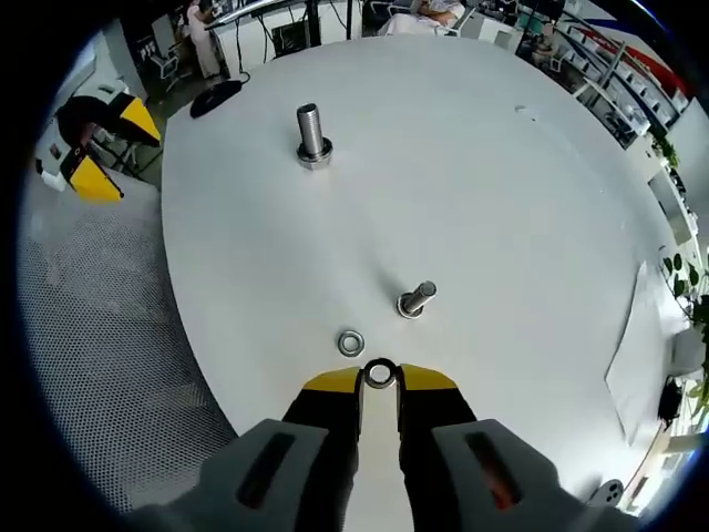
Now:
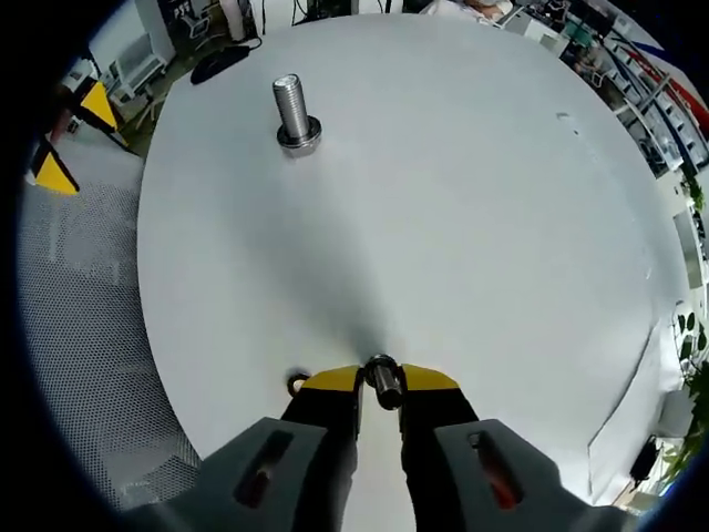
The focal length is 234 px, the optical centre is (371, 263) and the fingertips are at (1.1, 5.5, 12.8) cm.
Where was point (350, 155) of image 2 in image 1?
[357, 166]
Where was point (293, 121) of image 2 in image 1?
[311, 140]
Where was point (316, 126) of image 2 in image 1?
[327, 144]
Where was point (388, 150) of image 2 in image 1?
[385, 159]
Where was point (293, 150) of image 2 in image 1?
[312, 163]
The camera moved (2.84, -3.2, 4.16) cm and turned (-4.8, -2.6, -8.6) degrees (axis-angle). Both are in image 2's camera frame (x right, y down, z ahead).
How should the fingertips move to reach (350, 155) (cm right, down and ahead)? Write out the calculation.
Same point in image 1: (357, 166)
Lens distortion: small
Without the rotation = (357, 166) rotated by (4.8, 2.6, 8.6) degrees = (384, 142)
Disparity in x = 384 - 350 = 34 px
Pixels from centre = 384 - 371 = 13 px
Depth = (focal length * move right - pixels from centre * move ahead) / disparity = (234 * 2.84 - 13 * 4.16) / 34 = (664.56 - 54.08) / 34 = 610.48 / 34 = 18.0 cm
Right of the camera ~ -1.8 cm
Down from the camera ~ -9.0 cm
From the fingertips = (right, down, depth) - fingertips = (-1.8, -9.0, 18.0) - (1.1, 5.5, 12.8) = (-2.9, -14.5, 5.2) cm
Would the fingertips close on that exact spot? no
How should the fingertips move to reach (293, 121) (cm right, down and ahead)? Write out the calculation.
Same point in image 1: (311, 140)
Lens distortion: too large to triangulate
Estimated depth ~ 13.8 cm
Right of the camera ~ -5.6 cm
Down from the camera ~ -10.2 cm
From the fingertips = (right, down, depth) - fingertips = (-5.6, -10.2, 13.8) - (1.1, 5.5, 12.8) = (-6.7, -15.7, 1.0) cm
Would the fingertips close on that exact spot? no
